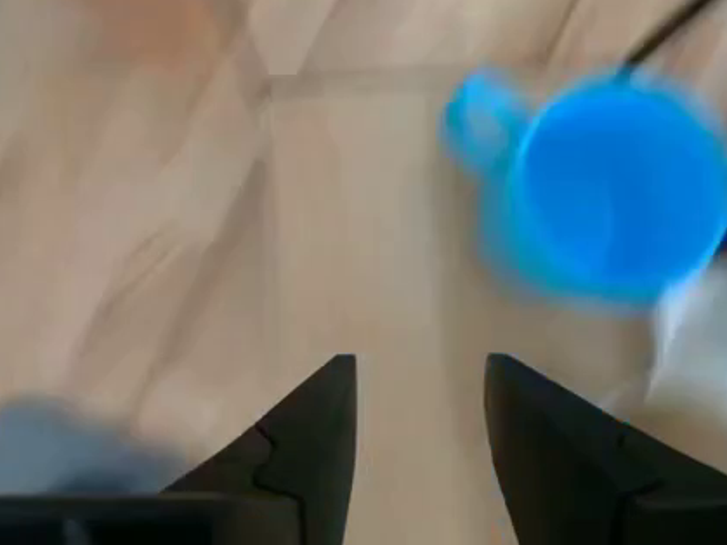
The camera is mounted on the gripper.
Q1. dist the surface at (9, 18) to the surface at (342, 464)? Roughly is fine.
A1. ~0.39 m

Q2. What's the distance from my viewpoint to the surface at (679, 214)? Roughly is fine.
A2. ~0.24 m

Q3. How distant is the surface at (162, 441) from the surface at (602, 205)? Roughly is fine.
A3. ~0.28 m

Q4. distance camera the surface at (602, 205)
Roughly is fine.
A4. ~0.26 m

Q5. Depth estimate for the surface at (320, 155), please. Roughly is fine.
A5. ~0.31 m

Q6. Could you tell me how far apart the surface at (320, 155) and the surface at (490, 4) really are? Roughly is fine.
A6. ~0.16 m

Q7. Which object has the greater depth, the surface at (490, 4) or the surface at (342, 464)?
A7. the surface at (490, 4)

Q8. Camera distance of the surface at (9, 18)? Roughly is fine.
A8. ~0.36 m

